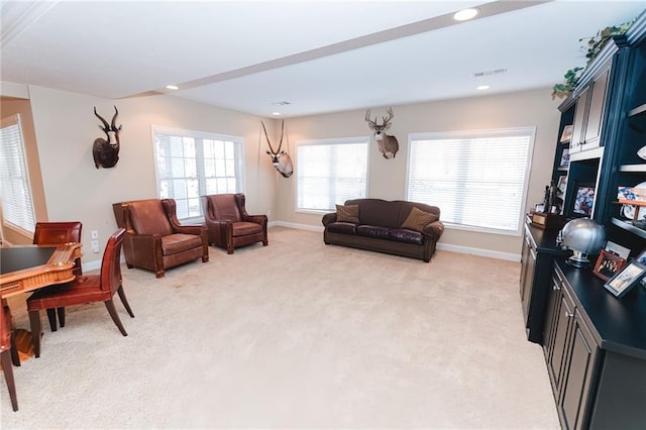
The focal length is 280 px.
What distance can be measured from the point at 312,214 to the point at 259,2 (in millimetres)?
5401

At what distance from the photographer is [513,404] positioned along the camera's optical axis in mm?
1811

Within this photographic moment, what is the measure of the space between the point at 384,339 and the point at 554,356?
1213mm

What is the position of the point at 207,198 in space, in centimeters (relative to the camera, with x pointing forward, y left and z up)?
(518, 215, 31)

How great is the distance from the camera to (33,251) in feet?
8.12

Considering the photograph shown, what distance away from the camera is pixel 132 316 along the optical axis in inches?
110

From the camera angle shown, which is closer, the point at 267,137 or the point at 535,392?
the point at 535,392

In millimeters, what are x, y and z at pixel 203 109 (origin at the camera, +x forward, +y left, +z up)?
(5398, 2317, 2043)

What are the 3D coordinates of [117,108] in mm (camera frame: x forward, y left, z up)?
(4230, 3118, 1616)

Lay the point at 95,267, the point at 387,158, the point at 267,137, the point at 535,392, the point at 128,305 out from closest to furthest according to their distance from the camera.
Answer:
the point at 535,392, the point at 128,305, the point at 95,267, the point at 387,158, the point at 267,137

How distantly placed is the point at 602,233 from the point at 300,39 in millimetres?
2583

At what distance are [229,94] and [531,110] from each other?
4811 millimetres

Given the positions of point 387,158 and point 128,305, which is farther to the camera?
point 387,158

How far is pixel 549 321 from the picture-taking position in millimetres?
2238

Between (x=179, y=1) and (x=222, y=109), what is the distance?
14.3ft

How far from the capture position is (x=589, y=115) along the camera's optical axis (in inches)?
95.5

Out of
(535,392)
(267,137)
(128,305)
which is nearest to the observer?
(535,392)

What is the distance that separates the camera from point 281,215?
742cm

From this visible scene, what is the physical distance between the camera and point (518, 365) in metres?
2.17

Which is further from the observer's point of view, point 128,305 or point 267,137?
point 267,137

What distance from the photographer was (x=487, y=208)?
4871mm

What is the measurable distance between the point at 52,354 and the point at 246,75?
3.47 meters

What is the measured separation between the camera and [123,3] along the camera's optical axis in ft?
5.51
